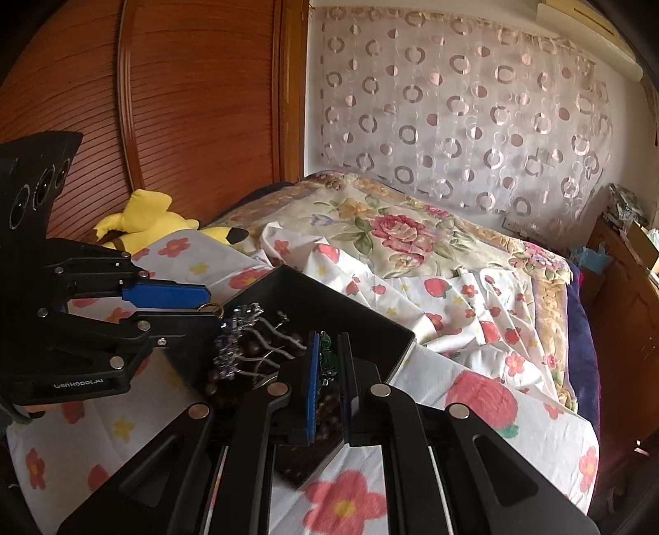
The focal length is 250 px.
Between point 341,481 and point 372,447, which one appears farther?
point 372,447

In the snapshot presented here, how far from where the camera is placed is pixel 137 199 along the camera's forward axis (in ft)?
1.534

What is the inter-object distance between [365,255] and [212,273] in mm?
554

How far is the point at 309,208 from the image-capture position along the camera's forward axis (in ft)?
3.140

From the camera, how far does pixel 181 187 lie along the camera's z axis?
0.767m

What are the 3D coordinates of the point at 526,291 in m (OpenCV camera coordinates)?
(0.675, 0.048, 0.671)

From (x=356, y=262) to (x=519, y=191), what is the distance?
4.901ft

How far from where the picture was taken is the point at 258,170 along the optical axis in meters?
1.071

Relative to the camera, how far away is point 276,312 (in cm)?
22.7

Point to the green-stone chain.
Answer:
(326, 362)

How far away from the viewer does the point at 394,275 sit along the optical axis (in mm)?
712

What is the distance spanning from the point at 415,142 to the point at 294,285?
1.776m

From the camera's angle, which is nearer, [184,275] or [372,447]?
[372,447]

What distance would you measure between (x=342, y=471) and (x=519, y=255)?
41.94 inches

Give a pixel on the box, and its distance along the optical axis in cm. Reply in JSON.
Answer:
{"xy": [350, 317], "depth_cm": 18.8}

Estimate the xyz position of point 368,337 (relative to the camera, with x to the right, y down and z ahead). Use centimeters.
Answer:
(2.9, 4.4, 18.3)

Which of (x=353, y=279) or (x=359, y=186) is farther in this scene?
(x=359, y=186)

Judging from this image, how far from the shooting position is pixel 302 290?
0.209 metres

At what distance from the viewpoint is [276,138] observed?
1066mm
